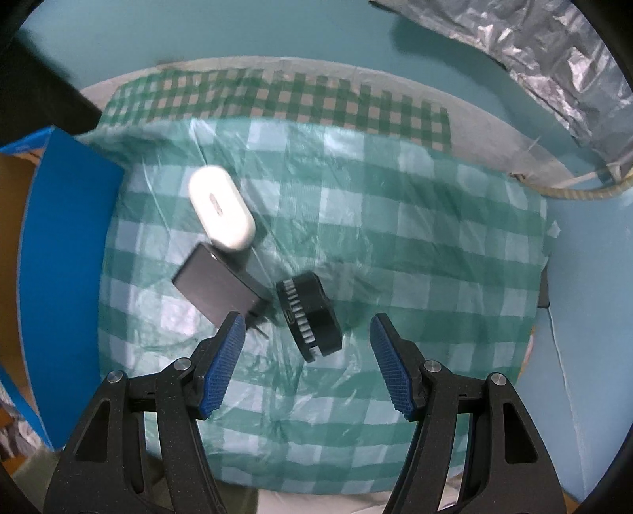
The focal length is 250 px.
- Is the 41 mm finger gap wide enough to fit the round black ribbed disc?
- Yes
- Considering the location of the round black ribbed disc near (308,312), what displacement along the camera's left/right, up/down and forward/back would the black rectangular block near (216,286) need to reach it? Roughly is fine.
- Right: 61 mm; down: 12 mm; back: 17 mm
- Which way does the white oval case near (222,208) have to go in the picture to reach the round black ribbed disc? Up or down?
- Down
